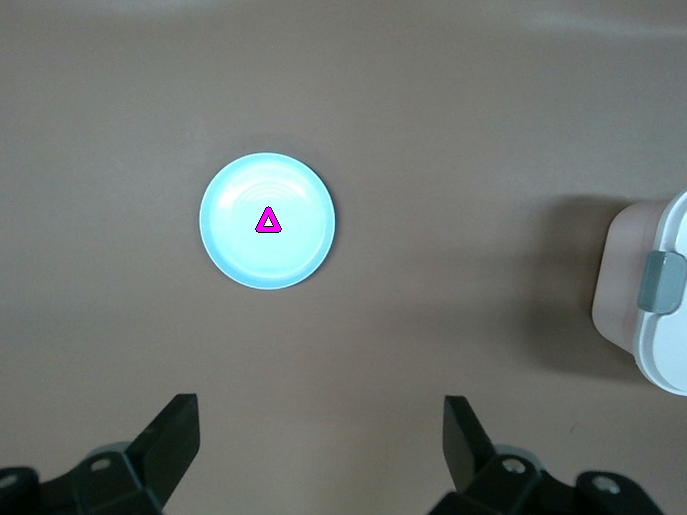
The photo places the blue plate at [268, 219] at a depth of 0.575 m.
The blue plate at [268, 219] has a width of 0.186 m.
